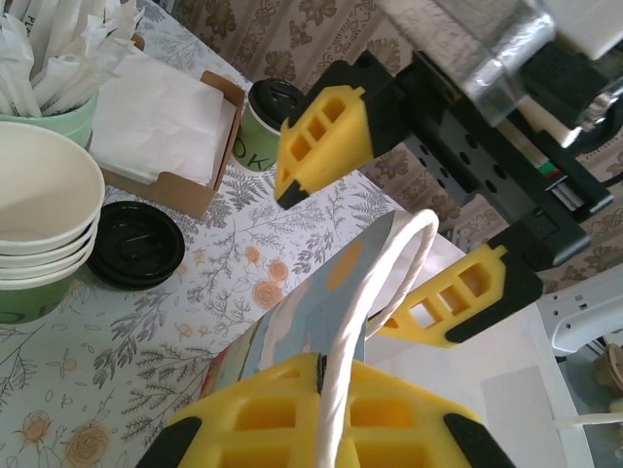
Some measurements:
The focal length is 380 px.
What left/right and up/down correction puts the green cup at (274, 97) dead ahead of the jaws? [inches]
2.1 in to the left, 0.8 in up
Does reaching the black lid at (139, 243) mean moving the hand left or right?
left
Give the along-axis distance from the fingertip plane to the black lid at (139, 243). [inches]
~10.6 in
Approach-axis distance from fingertips to the green cup at (274, 97), please. [inches]
~16.5 in
